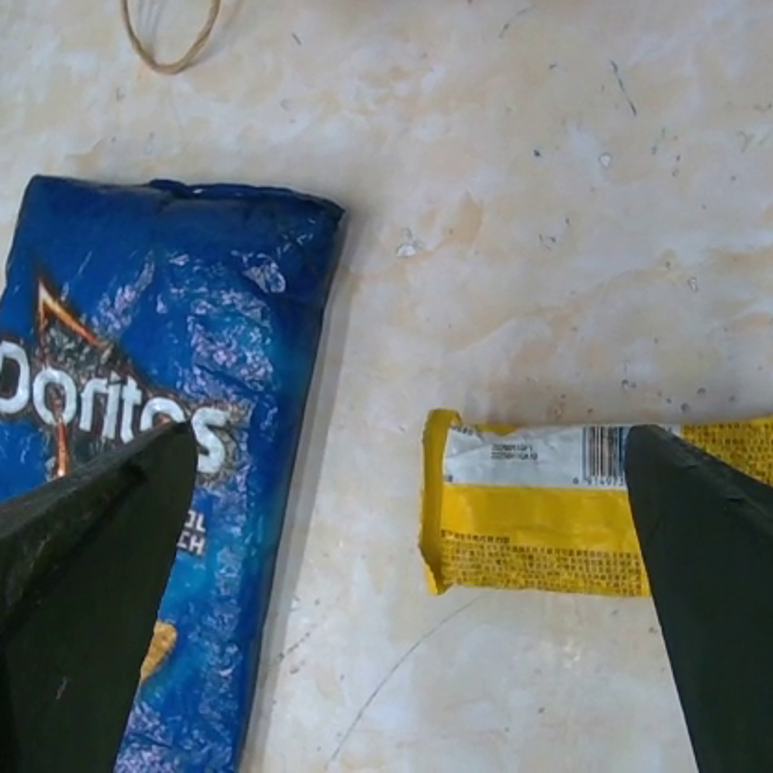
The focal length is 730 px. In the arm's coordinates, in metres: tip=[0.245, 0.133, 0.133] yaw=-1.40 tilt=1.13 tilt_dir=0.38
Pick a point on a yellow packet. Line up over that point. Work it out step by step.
Yellow packet: pixel (525, 505)
Going straight down, the gripper lands at: (535, 454)
Error right in the image: about -0.004 m
Error up in the image: about -0.016 m
Image right, in the arm's axes = (cos(yaw), sin(yaw)) = (cos(-1.40), sin(-1.40)) = (0.170, -0.985)
Image up, in the arm's axes = (-sin(yaw), cos(yaw)) = (0.985, 0.170)
Move = error right * image right + error up * image up = -0.004 * (0.170, -0.985) + (-0.016) * (0.985, 0.170) = (-0.016, 0.001) m
Target = tip + move = (0.245, 0.133) + (-0.016, 0.001) = (0.229, 0.134) m
Distance to move = sqrt((-0.016)^2 + 0.001^2) = 0.016 m
Lined up before moving (within 0.02 m)? 0.016 < 0.02, so yes
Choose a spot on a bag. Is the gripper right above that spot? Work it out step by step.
Bag: pixel (162, 301)
Going straight down, the gripper lands at: (535, 454)
Error right in the image: about -0.145 m
Error up in the image: about 0.063 m
Image right, in the arm's axes = (cos(yaw), sin(yaw)) = (cos(-1.40), sin(-1.40)) = (0.170, -0.985)
Image up, in the arm's axes = (-sin(yaw), cos(yaw)) = (0.985, 0.170)
Move = error right * image right + error up * image up = -0.145 * (0.170, -0.985) + 0.063 * (0.985, 0.170) = (0.037, 0.154) m
Target = tip + move = (0.245, 0.133) + (0.037, 0.154) = (0.282, 0.287) m
Distance to move = sqrt(0.037^2 + 0.154^2) = 0.158 m
Lined up (within 0.02 m)? 0.158 >= 0.02, so no
